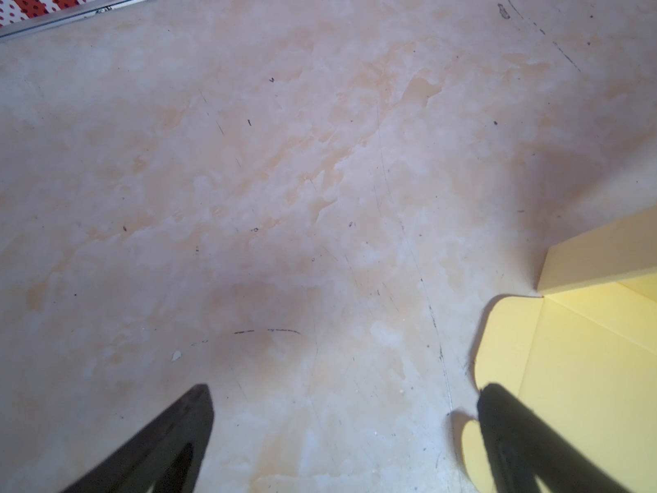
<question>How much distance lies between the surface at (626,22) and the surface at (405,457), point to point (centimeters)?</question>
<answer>roughly 47.6 cm</answer>
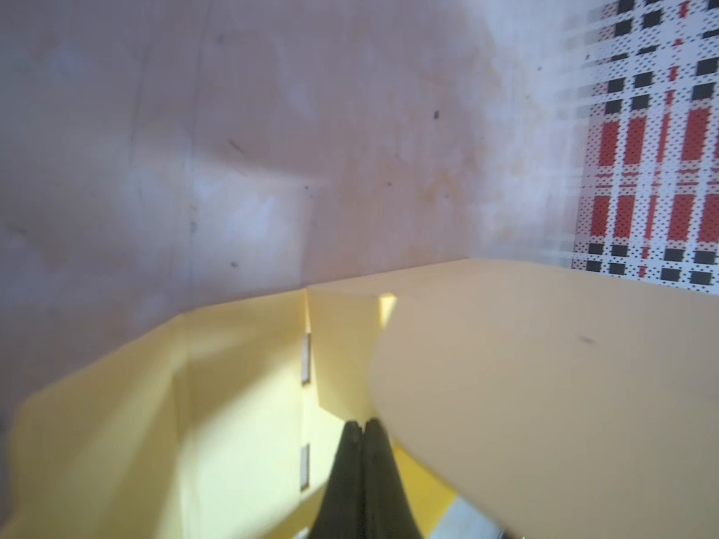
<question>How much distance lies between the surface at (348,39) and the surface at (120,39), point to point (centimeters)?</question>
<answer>roughly 7.7 cm</answer>
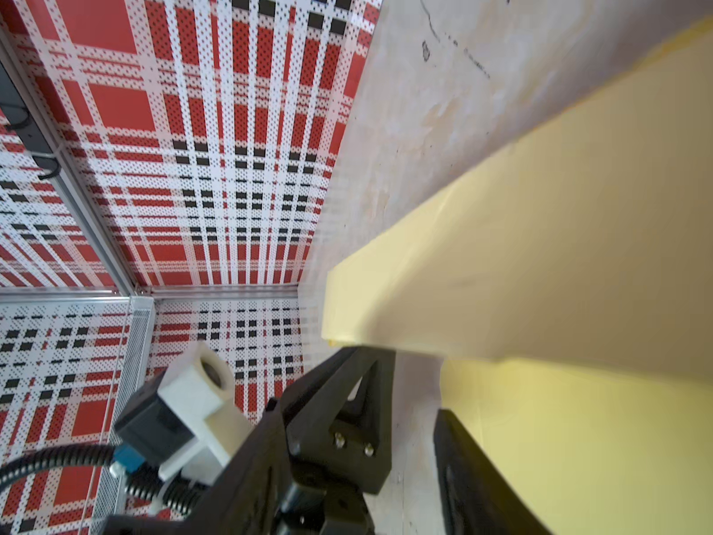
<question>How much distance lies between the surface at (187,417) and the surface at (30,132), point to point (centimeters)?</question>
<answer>roughly 52.6 cm</answer>
